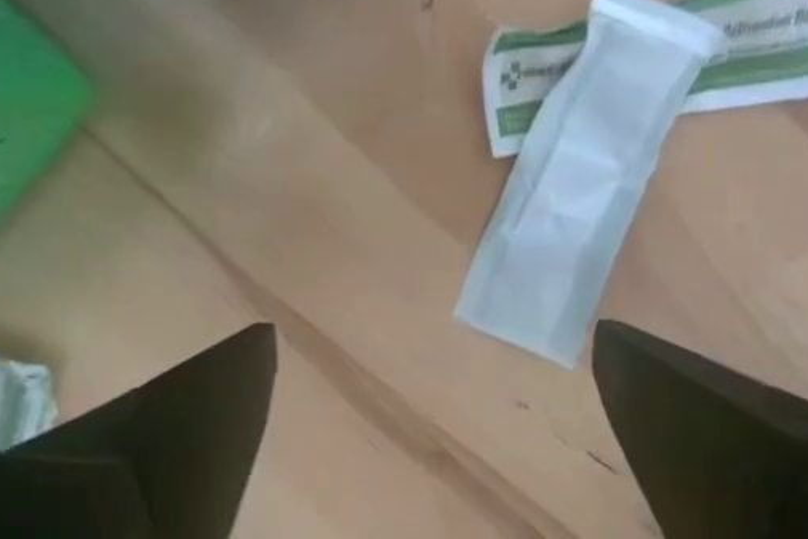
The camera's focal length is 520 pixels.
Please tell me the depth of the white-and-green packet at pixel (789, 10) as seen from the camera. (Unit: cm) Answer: 12
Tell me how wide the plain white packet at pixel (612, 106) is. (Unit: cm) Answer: 3
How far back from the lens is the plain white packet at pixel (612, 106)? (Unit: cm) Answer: 13
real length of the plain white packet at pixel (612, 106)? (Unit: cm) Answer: 9
